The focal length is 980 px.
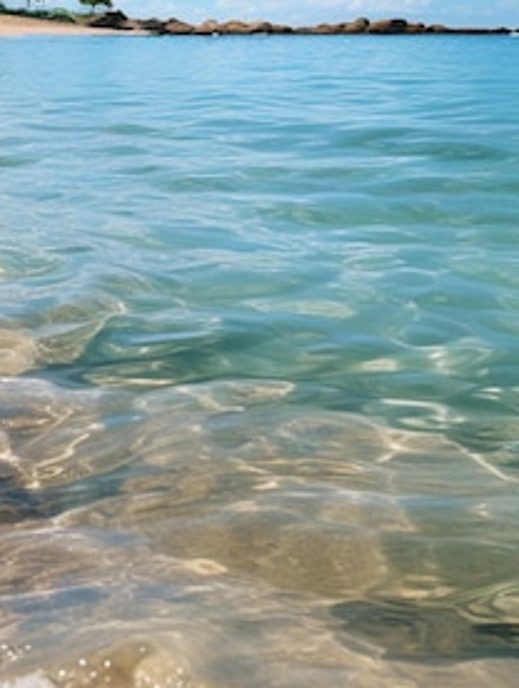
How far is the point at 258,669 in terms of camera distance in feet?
7.16

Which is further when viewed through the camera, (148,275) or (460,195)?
(460,195)

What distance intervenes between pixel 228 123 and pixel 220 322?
1113cm

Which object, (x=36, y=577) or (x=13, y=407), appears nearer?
(x=36, y=577)

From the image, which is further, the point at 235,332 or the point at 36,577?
the point at 235,332

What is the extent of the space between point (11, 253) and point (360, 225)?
2.75 meters

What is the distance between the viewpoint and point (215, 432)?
371 centimetres

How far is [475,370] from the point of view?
4.50 m

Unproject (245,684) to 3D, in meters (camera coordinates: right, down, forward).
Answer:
(-0.03, 0.69, 2.11)

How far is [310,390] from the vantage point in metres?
4.21

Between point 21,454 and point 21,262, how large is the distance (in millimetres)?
2909

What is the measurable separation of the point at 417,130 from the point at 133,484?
1201cm

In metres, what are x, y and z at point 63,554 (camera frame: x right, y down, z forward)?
(-0.54, 0.57, 2.77)

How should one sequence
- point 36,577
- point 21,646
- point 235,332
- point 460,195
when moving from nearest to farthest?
point 21,646
point 36,577
point 235,332
point 460,195

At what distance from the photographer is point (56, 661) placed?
2.14 meters

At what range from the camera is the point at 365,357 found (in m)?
4.64

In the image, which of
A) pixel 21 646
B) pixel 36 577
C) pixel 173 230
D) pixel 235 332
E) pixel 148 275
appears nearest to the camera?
pixel 21 646

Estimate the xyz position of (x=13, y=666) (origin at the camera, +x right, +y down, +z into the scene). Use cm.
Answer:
(-52, 67, 214)

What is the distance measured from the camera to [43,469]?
337 cm

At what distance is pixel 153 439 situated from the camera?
3.64 m

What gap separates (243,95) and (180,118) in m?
6.13

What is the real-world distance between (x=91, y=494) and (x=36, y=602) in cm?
76

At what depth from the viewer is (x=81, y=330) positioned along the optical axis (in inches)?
193
